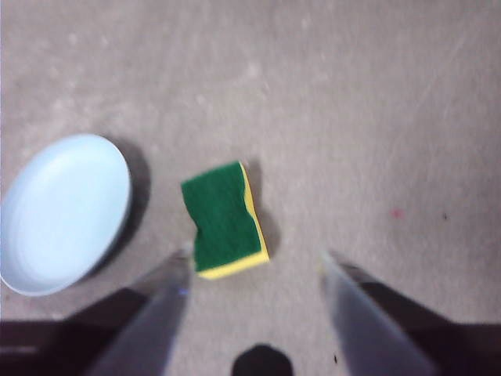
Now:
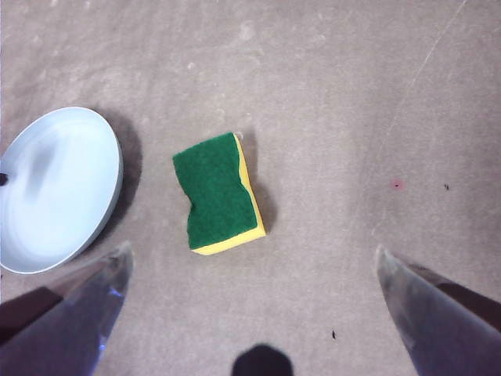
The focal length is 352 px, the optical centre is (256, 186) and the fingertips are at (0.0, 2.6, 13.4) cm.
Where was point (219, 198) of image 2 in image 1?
[225, 224]
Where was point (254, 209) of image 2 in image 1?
[258, 235]
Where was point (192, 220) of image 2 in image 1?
[198, 245]
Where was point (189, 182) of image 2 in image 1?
[196, 208]
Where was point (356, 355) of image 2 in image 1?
out of view
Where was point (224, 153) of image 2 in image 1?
[230, 181]
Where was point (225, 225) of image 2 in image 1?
[230, 250]
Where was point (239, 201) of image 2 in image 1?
[244, 227]
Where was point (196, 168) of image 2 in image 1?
[203, 194]
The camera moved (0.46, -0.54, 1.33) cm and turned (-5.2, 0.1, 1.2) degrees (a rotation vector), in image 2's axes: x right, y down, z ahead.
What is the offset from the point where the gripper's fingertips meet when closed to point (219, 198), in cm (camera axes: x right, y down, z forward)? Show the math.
Match in image 1: (225, 224)
Lens distortion: small
Corrected for the turn = (225, 224) rotated by (5.2, -0.1, -1.2) degrees = (225, 193)
Disparity in x = 225 - 219 = 6 px, too small to triangulate
Estimated depth ≈ 31.6 cm
Right of the camera = (x - centre x) × depth / focal length = (219 - 256) × 31.6 / 352 = -3.3 cm
Down from the camera = (y - centre y) × depth / focal length = (198 - 186) × 31.6 / 352 = 1.1 cm
From the fingertips = (right, down, depth) - fingertips = (-3.3, 1.1, 31.6) - (0.0, 2.6, 13.4) = (-3.3, -1.5, 18.2) cm
Would the fingertips close on that exact spot? no
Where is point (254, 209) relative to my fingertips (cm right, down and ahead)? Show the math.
Match in image 1: (258, 235)
Lens distortion: small
Corrected for the turn = (258, 235) rotated by (5.2, -0.1, -1.2) degrees = (258, 203)
Disparity in y = 203 - 209 = -6 px, too small to triangulate
Estimated depth ≈ 30.2 cm
Right of the camera = (x - centre x) × depth / focal length = (254 - 256) × 30.2 / 352 = -0.2 cm
Down from the camera = (y - centre y) × depth / focal length = (209 - 186) × 30.2 / 352 = 2.0 cm
From the fingertips = (right, down, depth) - fingertips = (-0.2, 2.0, 30.2) - (0.0, 2.6, 13.4) = (-0.2, -0.6, 16.8) cm
Would the fingertips close on that exact spot? no
